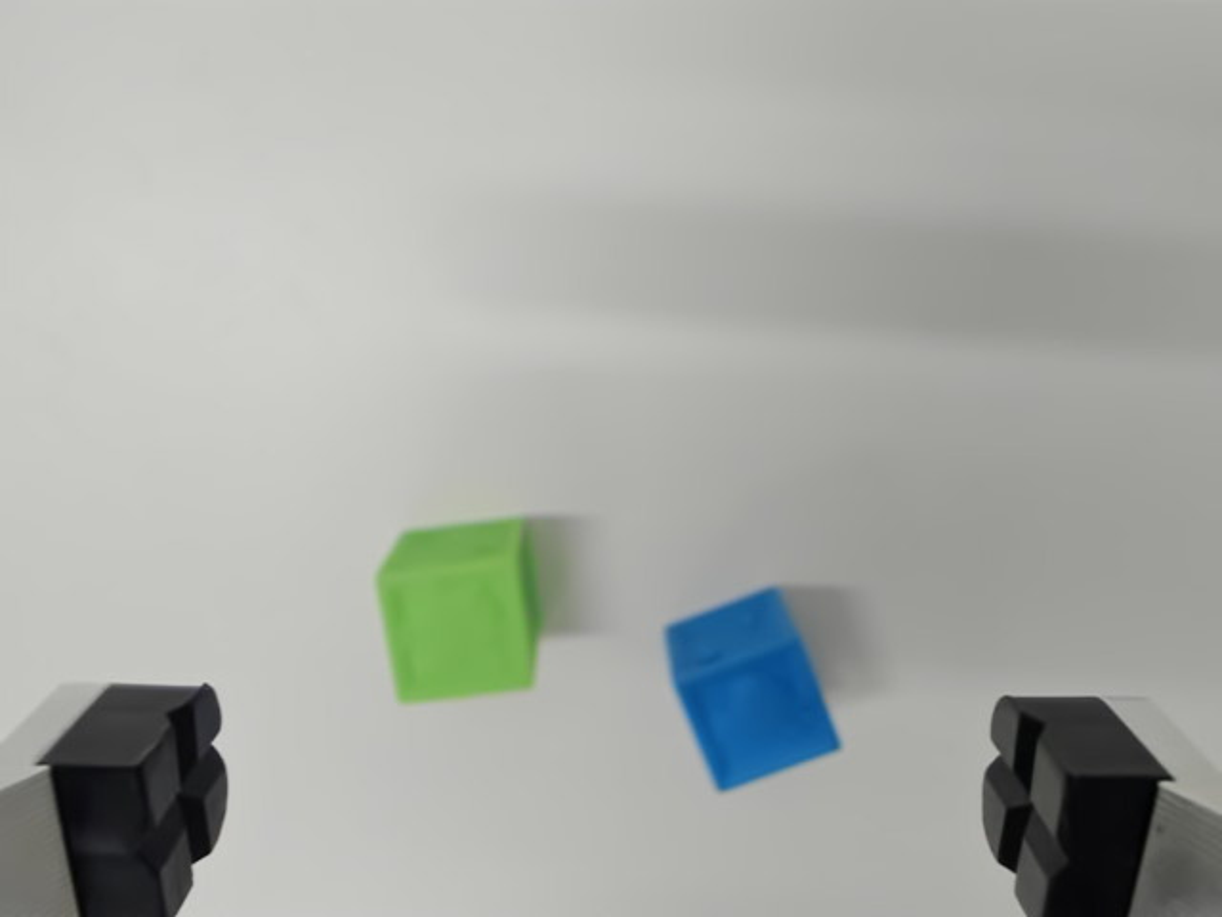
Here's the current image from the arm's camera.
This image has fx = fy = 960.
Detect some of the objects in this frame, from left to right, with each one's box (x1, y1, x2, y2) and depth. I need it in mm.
- green cube: [378, 520, 540, 701], 369 mm
- blue cube: [666, 588, 840, 791], 385 mm

